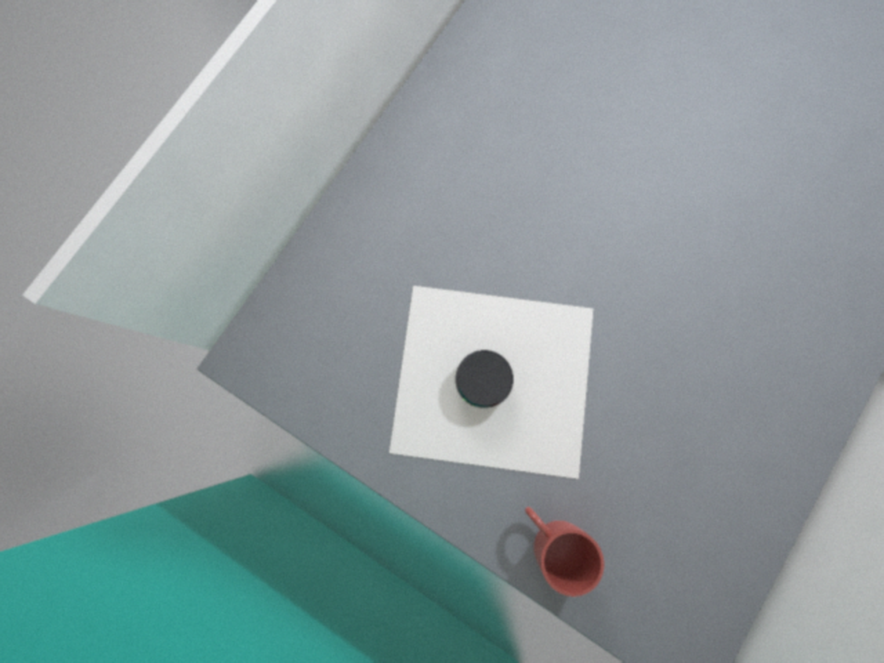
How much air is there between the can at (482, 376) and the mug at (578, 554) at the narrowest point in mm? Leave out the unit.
144
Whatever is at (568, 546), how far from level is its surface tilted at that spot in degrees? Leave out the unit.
0
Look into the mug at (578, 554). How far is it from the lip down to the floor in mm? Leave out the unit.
70
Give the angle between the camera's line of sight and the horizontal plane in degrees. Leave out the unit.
81
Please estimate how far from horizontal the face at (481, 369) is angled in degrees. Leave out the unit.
0
